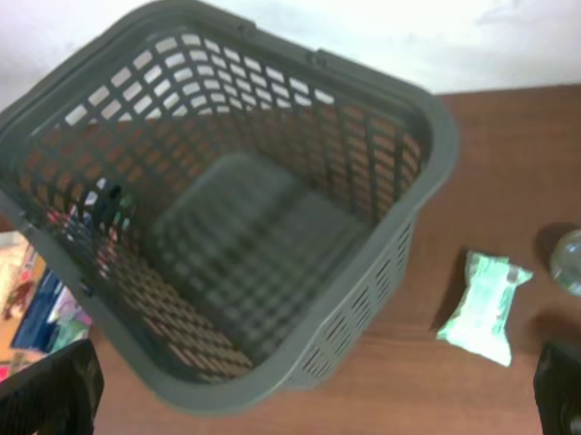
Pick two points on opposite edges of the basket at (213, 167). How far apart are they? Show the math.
Real span ≈ 30.3 cm
Edges: (87, 311), (368, 69)
Span in the image = sqrt((368 - 87)^2 + (311 - 69)^2) = 371 px
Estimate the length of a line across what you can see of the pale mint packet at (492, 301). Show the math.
Real span ≈ 11.7 cm
Edges: (472, 352), (508, 261)
Span in the image = sqrt((508 - 472)^2 + (352 - 261)^2) = 98 px
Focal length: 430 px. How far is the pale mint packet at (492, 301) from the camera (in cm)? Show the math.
Depth = focal length * real span / span in the image = 430 * 11.7 / 98 = 51.3 cm
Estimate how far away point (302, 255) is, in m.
0.586
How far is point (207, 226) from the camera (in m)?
0.642
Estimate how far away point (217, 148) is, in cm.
68.5
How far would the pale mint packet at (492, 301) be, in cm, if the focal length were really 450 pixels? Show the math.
Depth = focal length * real span / span in the image = 450 * 11.7 / 98 = 53.7 cm
